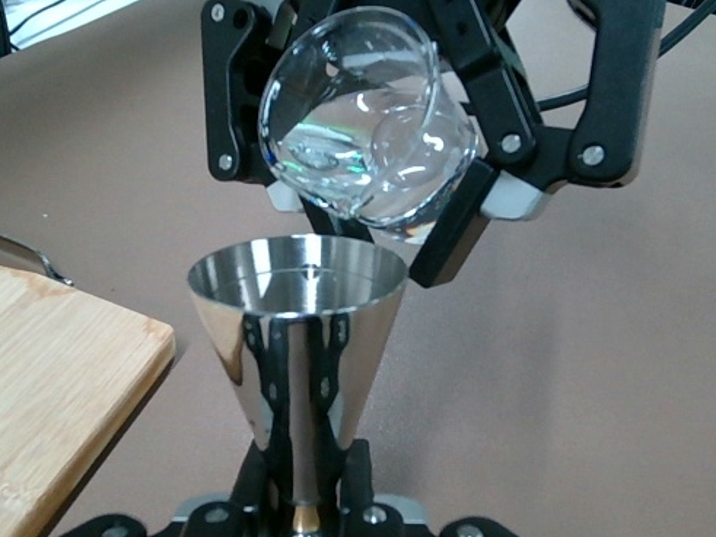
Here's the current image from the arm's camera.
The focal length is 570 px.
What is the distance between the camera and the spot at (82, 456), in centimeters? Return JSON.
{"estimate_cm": 21.5}
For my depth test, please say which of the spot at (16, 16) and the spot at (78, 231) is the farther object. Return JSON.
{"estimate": "spot at (16, 16)"}
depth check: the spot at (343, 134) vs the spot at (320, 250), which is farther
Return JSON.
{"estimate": "spot at (343, 134)"}
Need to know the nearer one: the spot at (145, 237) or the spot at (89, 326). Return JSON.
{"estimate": "spot at (89, 326)"}
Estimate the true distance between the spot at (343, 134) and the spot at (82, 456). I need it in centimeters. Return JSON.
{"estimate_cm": 15.8}
